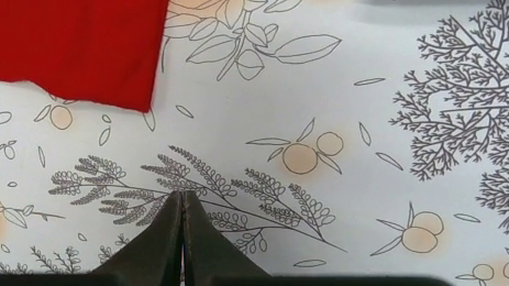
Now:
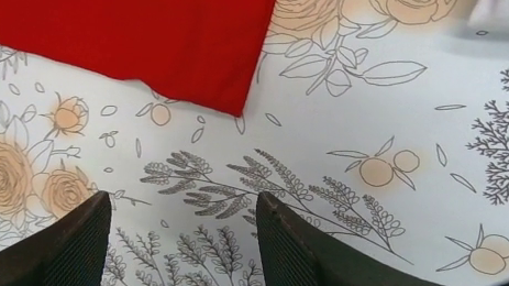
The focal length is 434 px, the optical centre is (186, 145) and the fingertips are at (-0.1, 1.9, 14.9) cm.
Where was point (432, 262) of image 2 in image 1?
[365, 247]
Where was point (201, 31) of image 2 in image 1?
[92, 18]
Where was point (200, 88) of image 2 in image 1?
[98, 85]
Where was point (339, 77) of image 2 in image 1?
[250, 58]
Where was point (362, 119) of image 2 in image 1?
[279, 102]
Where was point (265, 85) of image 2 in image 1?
[171, 73]
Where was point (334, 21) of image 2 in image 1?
out of view
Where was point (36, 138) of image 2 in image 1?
out of view
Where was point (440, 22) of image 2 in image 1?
out of view
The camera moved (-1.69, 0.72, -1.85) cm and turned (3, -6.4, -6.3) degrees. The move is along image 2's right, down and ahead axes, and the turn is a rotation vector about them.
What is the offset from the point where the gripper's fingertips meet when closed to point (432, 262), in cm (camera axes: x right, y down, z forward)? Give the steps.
Match in image 1: (365, 247)
Lens distortion: small
Without the rotation = (365, 247) rotated by (-3, 6.4, 6.3) degrees = (413, 301)
Shift in y = 301 − 262 = 39 px
Pixels from centre = 301 − 145 = 156 px
Depth = (focal length × move down − pixels from centre × move ahead) / shift = (434 × 0.72 − 156 × (-1.85)) / 39 = (312.48 − (-288.6)) / 39 = 601.08 / 39 = 15.4 cm
Right of the camera ≈ 8.9 cm
Down from the camera ≈ 4.2 cm
Offset = (right, down, depth) − fingertips = (8.9, 4.2, 15.4) − (-0.1, 1.9, 14.9) = (9.0, 2.3, 0.5) cm
Between the fingers? no
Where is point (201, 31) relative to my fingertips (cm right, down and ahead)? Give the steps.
Match in image 1: (92, 18)
Lens distortion: small
Without the rotation = (92, 18) rotated by (-3, 6.4, 6.3) degrees = (155, 37)
Shift in x = 155 − 201 = -46 px
Pixels from centre = 155 − 186 = -31 px
Depth = (focal length × move right − pixels from centre × move ahead) / shift = (434 × (-1.69) − (-31) × (-1.85)) / (-46) = (-733.46 − 57.35) / (-46) = -790.81 / (-46) = 17.2 cm
Right of the camera = (x − centre x) × depth / focal length = (201 − 186) × 17.2 / 434 = 0.6 cm
Down from the camera = (y − centre y) × depth / focal length = (31 − 145) × 17.2 / 434 = -4.5 cm
Offset = (right, down, depth) − fingertips = (0.6, -4.5, 17.2) − (-0.1, 1.9, 14.9) = (0.7, -6.4, 2.3) cm
Between the fingers? no
